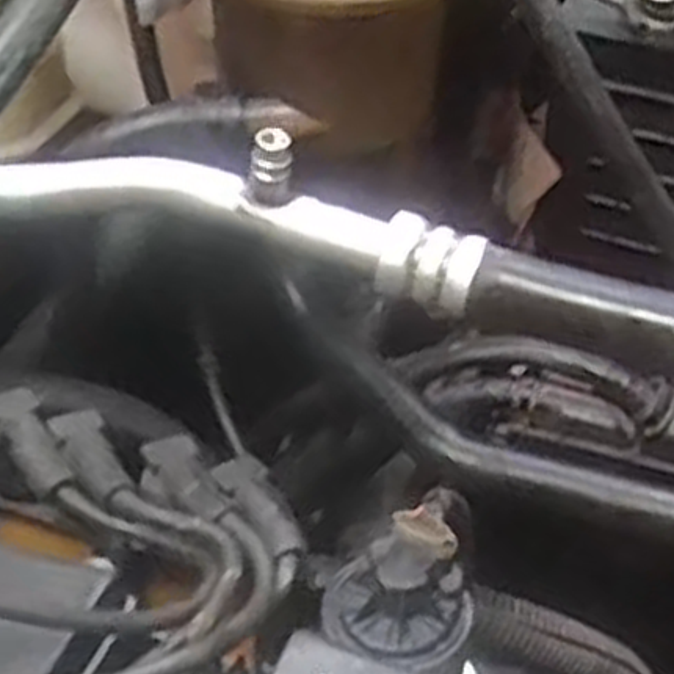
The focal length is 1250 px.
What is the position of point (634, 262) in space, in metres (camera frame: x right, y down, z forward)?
(0.144, -0.036, 0.595)

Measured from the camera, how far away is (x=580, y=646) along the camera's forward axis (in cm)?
53.9

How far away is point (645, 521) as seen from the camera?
0.495 metres

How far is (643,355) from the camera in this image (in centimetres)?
41.5

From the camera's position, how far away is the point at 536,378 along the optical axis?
547mm

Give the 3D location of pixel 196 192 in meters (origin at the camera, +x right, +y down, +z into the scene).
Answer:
(-0.048, -0.050, 0.450)

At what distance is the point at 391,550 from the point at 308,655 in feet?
0.262

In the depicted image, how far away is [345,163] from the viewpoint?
54.7 cm

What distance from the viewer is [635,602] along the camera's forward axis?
832 millimetres

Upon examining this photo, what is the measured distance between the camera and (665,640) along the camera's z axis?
0.840 meters

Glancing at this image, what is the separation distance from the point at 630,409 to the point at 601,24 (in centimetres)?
16.9

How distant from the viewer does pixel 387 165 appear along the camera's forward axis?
0.554 meters

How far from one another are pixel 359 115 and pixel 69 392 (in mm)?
187

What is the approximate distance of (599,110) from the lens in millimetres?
496

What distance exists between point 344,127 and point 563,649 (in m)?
0.245

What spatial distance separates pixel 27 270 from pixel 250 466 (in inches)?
7.62

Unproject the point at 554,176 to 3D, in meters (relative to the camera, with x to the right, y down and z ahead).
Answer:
(0.098, -0.072, 0.557)

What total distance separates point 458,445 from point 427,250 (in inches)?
4.89

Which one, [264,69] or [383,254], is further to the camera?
[264,69]
